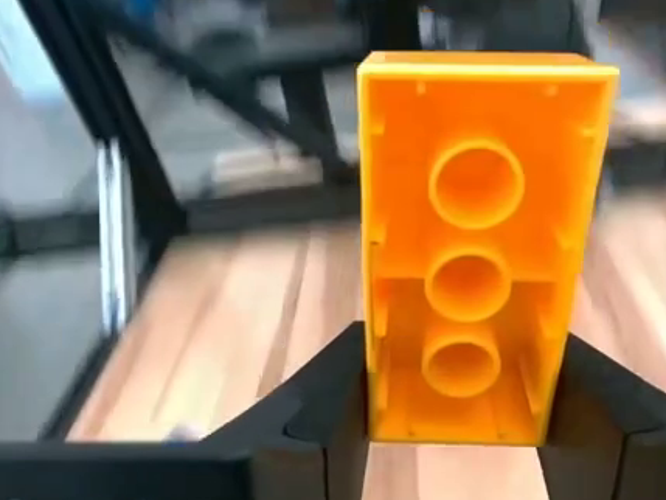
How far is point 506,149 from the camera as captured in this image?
2.70 inches

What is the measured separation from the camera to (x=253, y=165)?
0.60m

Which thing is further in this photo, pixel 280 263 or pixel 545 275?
pixel 280 263

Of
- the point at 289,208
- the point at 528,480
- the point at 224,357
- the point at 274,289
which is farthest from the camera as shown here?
the point at 289,208

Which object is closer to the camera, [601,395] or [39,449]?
[39,449]

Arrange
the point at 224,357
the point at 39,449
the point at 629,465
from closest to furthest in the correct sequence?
the point at 39,449, the point at 629,465, the point at 224,357

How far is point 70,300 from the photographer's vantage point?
489 mm

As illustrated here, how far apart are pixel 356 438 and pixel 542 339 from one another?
35mm

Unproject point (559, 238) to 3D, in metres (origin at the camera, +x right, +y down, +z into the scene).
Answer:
(0.034, -0.002, 0.073)

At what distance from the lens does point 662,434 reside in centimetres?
5.6

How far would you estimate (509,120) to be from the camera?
69 mm

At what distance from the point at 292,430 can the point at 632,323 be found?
1.089ft

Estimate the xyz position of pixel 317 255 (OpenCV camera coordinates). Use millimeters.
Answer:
(-13, 5, 461)

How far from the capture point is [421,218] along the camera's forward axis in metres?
0.08

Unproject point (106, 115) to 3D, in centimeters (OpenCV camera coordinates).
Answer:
(-18.4, -11.0, 43.7)

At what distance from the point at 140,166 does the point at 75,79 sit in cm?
8.3

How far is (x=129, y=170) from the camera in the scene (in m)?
0.47

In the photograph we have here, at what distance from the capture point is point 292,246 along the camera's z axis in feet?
1.58

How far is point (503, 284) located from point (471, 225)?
12 mm

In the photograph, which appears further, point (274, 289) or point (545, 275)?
point (274, 289)

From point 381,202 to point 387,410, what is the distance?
39 mm

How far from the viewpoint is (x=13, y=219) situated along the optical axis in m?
0.60
